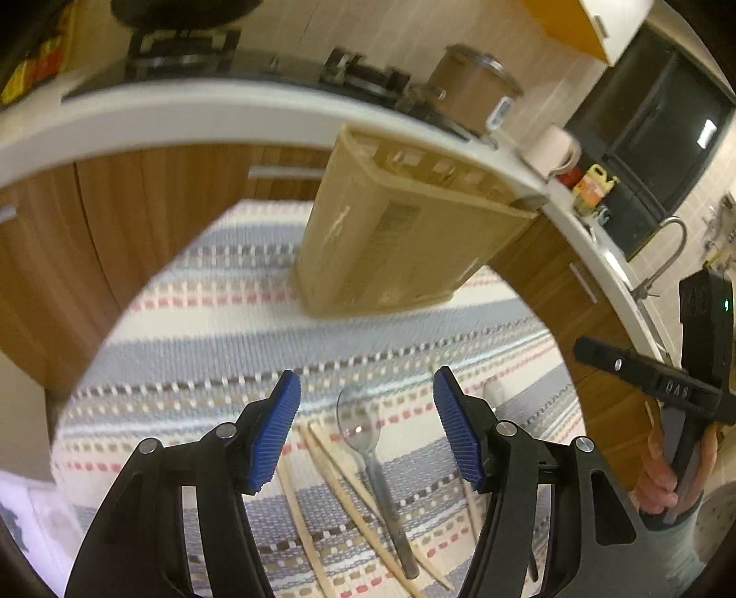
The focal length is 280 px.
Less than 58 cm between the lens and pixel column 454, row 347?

Yep.

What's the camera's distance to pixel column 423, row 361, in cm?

Around 25.9 cm.

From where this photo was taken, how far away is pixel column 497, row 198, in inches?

Around 9.8 in.

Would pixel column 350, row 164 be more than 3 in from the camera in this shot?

Yep.

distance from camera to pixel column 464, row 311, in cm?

Around 32.2 cm.

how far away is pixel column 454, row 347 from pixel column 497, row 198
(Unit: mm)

Around 161 mm.

